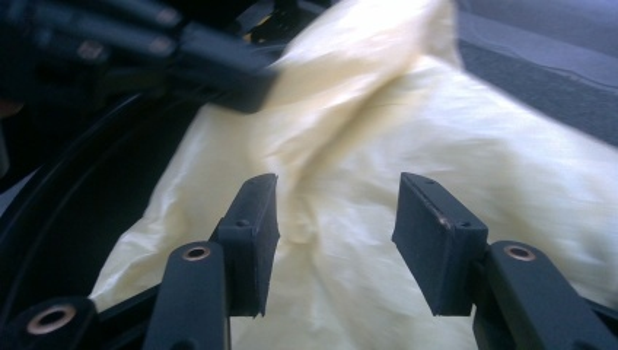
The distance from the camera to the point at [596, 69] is 50 in.
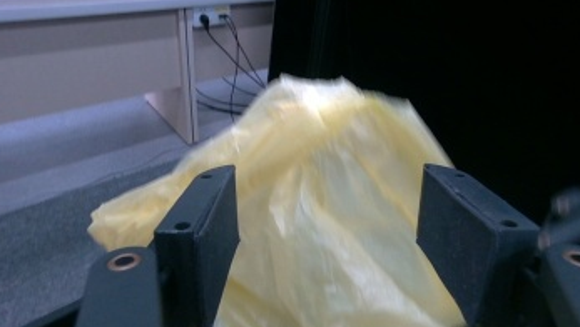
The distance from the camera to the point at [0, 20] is 45 in.
